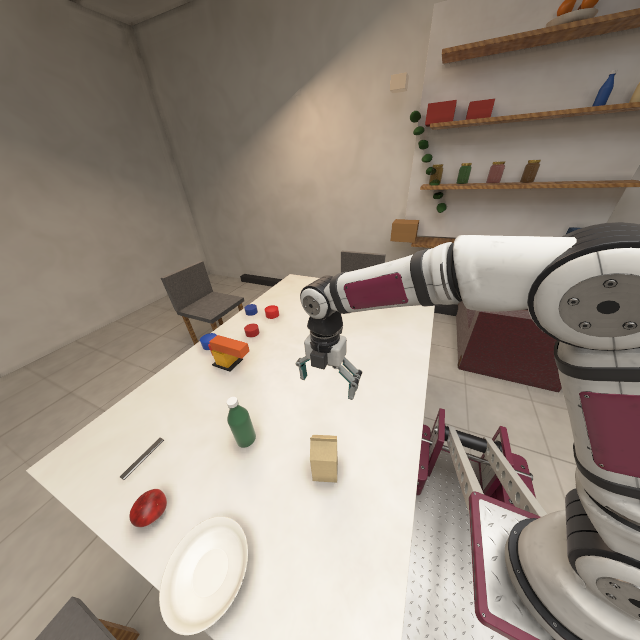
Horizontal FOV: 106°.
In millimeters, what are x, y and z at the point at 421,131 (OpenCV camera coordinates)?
(837, -1554, 1974)

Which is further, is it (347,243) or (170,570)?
(347,243)

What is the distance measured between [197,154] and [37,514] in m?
3.825

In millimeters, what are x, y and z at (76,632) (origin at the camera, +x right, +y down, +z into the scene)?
(-730, 937, 718)

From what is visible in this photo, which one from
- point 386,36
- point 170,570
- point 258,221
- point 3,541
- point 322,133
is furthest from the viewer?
point 258,221

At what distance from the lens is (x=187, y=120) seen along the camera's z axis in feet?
9.972

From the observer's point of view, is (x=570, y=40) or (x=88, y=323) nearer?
(x=570, y=40)

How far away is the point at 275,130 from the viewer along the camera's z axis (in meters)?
2.681

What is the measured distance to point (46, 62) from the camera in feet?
7.300

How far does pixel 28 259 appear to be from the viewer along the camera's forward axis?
2.349 meters

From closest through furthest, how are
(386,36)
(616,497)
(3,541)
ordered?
(616,497)
(3,541)
(386,36)

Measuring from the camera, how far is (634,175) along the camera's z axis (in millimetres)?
1821

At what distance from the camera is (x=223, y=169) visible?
3188 mm

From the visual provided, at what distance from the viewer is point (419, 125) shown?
2.074 m

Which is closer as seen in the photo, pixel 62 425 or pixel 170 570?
pixel 170 570

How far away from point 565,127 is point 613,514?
2643 mm

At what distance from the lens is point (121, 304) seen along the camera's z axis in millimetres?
3155

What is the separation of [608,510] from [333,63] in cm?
320.9

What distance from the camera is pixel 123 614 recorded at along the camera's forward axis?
103.6 centimetres

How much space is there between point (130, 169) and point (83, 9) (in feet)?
4.426

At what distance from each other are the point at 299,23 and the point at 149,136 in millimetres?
2245

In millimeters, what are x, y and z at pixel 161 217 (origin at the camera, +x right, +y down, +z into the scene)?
(-2257, -1460, 3410)

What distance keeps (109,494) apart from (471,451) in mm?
1835
